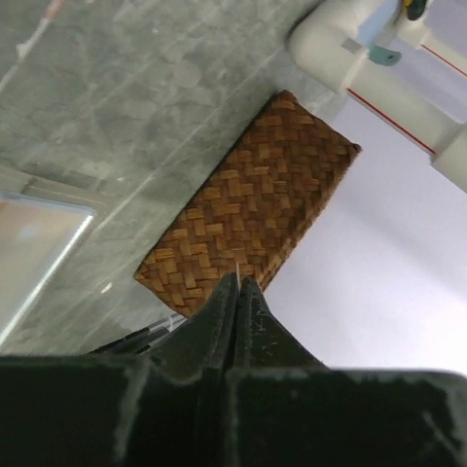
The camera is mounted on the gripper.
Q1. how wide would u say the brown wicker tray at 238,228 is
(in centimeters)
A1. 8.2 centimeters.

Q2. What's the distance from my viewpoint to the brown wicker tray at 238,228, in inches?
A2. 12.3 inches.

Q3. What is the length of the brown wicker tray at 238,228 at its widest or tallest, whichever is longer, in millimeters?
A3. 182 millimeters.

